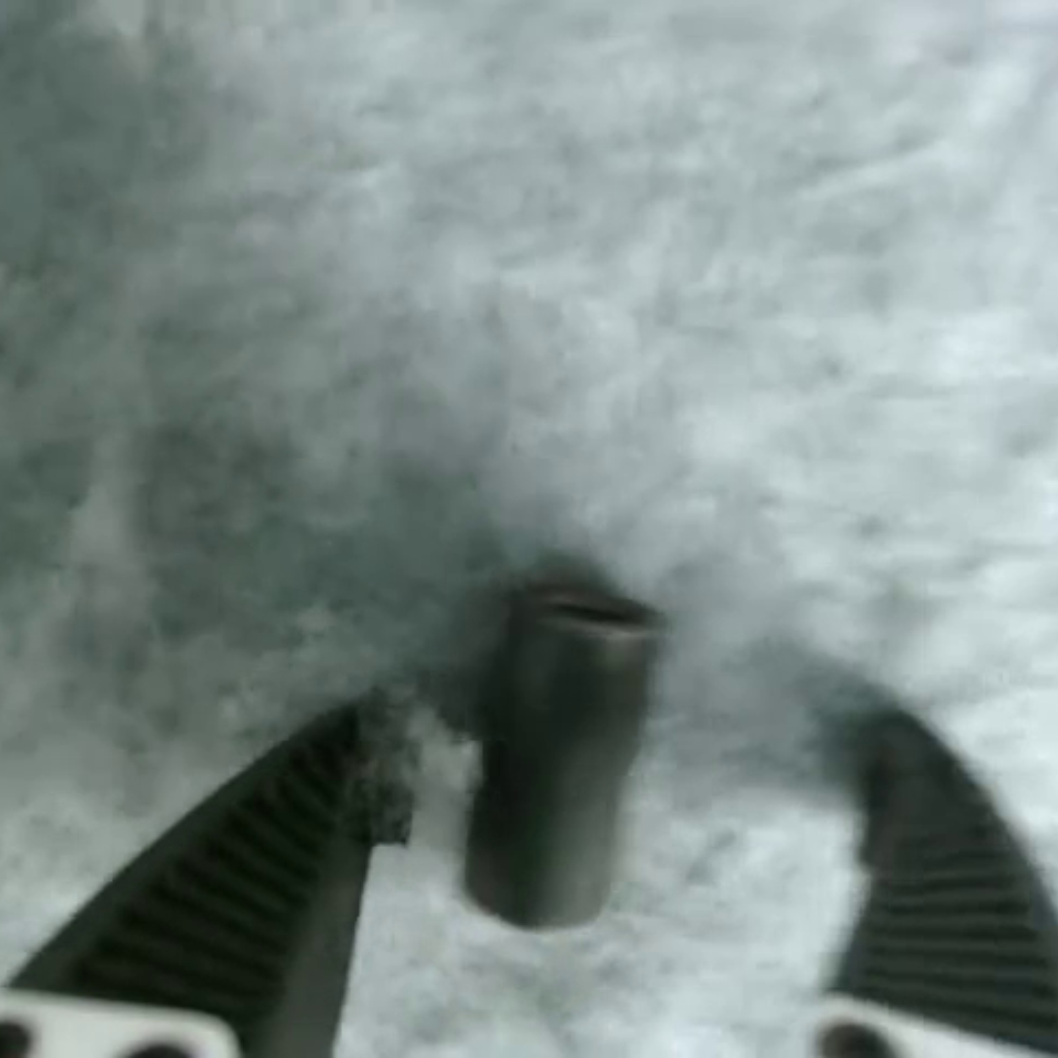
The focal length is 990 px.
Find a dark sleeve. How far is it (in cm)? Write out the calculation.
Position in the image: (558, 752)
Endpoints: (515, 925), (591, 585)
Size in the image = sqrt((591 - 515)^2 + (925 - 585)^2) = 348 px
Actual size: about 3.7 cm
Distance from the camera = focal length * actual size / size in the image = 990 * 3.7 / 348 = 10.5 cm
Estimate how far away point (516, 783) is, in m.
0.104
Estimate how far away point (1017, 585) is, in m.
0.108
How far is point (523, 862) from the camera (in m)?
0.105
